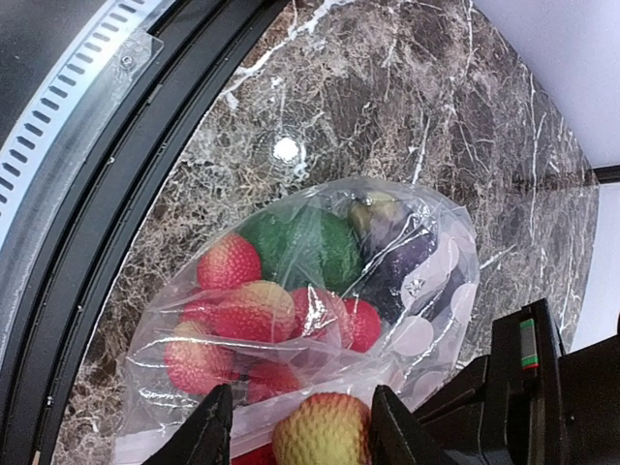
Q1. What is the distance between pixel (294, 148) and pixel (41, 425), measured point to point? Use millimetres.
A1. 304 mm

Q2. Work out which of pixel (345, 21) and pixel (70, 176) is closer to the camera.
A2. Pixel (70, 176)

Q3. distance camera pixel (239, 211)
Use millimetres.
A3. 239 mm

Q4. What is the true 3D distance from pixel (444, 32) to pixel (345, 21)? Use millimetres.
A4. 150 mm

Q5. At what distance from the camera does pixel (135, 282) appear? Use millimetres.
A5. 209 mm

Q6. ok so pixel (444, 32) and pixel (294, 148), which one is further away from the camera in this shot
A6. Pixel (444, 32)

